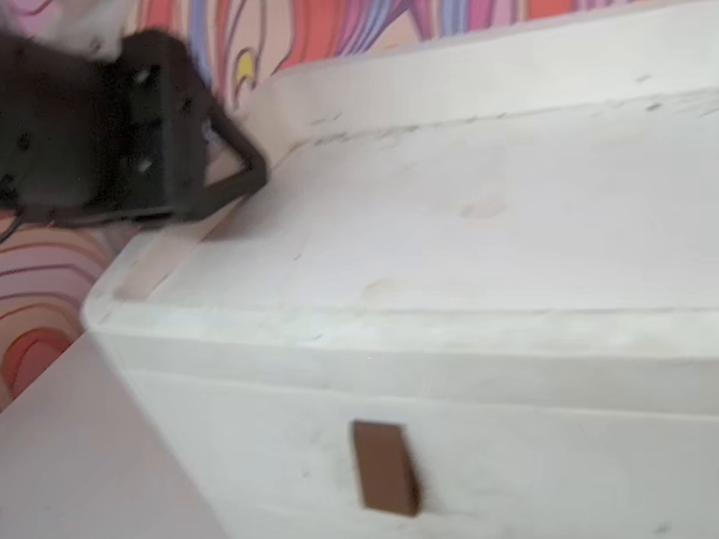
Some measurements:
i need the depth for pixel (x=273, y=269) 10.2 in
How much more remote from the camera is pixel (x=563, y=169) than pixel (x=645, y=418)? 3.7 in
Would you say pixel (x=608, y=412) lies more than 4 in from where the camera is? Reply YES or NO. YES
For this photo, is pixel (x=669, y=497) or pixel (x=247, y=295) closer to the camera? pixel (x=669, y=497)
